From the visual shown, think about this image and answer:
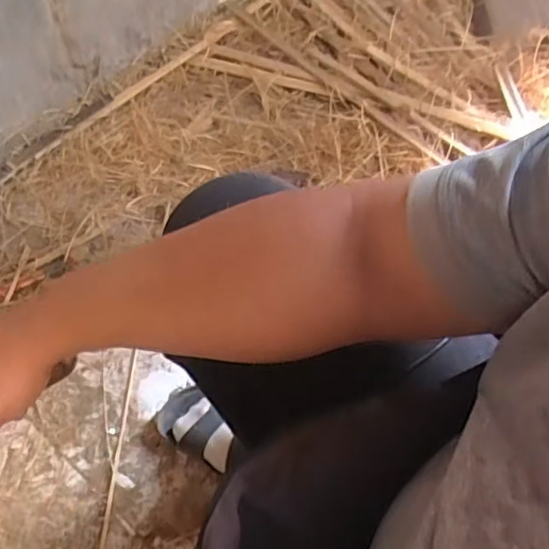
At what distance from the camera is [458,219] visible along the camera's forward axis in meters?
0.306

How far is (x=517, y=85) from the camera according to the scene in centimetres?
108.1

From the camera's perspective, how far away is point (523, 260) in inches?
11.01

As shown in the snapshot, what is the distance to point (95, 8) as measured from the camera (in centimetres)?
90.1

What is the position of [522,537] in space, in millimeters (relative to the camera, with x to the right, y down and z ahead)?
(112, 118, 273)

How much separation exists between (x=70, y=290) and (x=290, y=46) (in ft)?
2.797

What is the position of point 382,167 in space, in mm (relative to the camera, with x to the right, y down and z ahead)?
(181, -180, 980)

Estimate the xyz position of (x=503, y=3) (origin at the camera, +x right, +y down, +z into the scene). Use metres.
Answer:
(0.490, -0.582, 1.251)

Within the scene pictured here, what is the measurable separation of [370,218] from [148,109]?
0.760 meters

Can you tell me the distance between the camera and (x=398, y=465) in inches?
14.10

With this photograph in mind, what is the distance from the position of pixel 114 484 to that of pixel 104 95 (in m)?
0.637

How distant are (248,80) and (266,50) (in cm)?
6.5

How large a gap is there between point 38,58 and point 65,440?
575mm

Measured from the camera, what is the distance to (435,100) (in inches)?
40.05

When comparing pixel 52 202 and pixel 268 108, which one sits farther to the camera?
pixel 268 108

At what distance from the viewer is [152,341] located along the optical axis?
383 millimetres

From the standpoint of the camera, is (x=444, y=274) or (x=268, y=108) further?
(x=268, y=108)

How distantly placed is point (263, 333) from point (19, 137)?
2.427 ft

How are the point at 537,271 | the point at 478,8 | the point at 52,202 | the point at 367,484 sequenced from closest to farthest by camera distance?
the point at 537,271 < the point at 367,484 < the point at 52,202 < the point at 478,8

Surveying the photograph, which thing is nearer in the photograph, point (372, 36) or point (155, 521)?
point (155, 521)

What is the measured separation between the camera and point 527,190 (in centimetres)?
28.3

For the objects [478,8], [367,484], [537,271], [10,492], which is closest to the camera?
[537,271]

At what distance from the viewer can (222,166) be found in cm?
94.7
